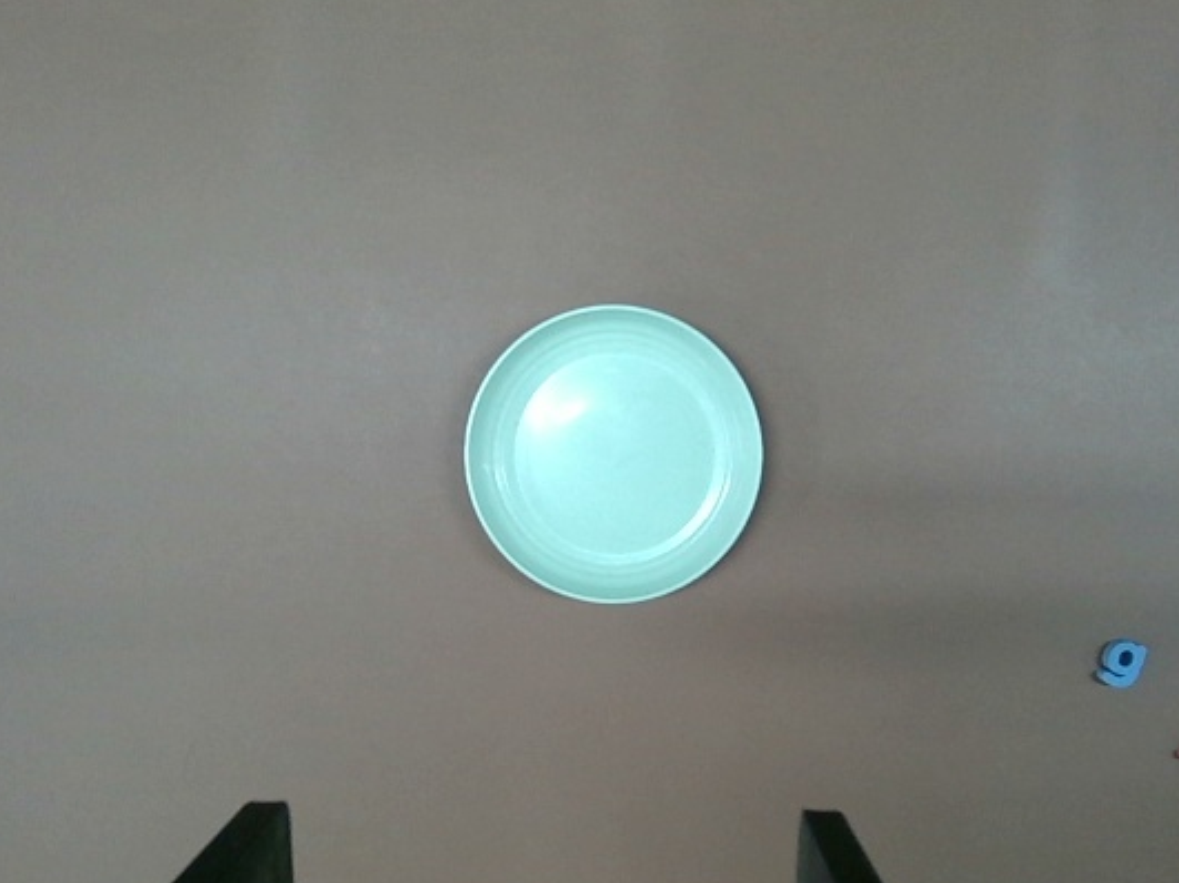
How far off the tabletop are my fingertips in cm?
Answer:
about 44.8 cm
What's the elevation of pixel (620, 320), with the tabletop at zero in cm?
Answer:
about 1.8 cm
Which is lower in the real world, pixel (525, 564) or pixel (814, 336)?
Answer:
pixel (814, 336)
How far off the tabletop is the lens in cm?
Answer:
about 60.3 cm
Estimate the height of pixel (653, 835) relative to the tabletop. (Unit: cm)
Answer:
about 0.0 cm
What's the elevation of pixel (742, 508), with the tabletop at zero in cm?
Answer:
about 2.3 cm
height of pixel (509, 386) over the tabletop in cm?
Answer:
about 1.6 cm
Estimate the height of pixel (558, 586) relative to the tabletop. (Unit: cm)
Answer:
about 2.4 cm
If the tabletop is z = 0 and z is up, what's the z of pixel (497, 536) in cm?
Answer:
about 2.3 cm
